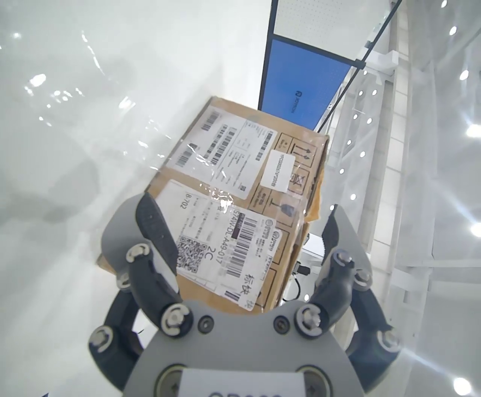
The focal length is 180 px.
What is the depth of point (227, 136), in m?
0.216
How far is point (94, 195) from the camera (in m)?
0.128
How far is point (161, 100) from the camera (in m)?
0.155
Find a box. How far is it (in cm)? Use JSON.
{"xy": [291, 245], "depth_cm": 17.4}
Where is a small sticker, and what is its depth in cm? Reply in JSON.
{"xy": [277, 169], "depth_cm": 20.4}
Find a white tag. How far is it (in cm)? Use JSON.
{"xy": [241, 385], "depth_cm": 4.5}
